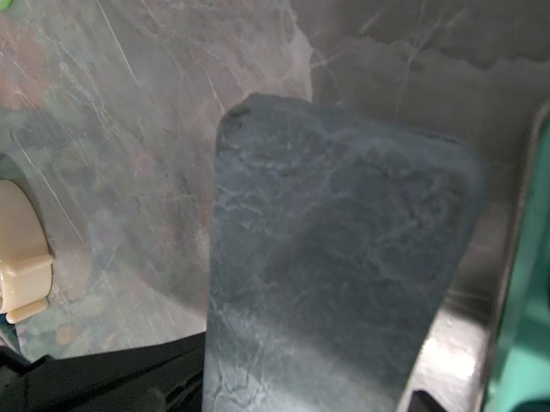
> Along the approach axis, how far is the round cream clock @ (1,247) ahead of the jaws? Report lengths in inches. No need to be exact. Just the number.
7
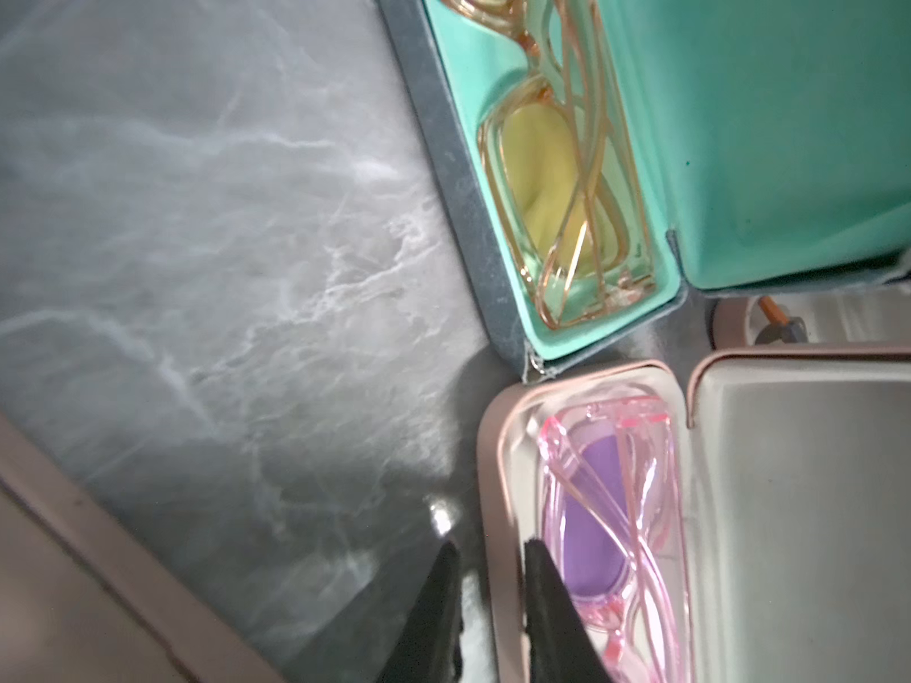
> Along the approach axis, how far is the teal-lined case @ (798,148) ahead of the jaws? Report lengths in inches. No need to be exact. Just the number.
1
